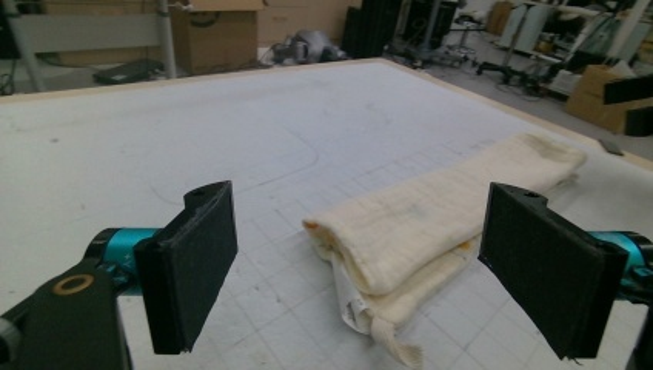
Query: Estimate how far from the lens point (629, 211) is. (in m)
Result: 0.307 m.
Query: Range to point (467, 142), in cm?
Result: 38.5 cm.
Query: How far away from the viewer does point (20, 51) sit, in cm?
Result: 138.5 cm.
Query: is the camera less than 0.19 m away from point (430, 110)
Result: No.
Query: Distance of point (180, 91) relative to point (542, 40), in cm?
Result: 413.5 cm.
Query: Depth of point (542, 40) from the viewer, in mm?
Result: 3447 mm.
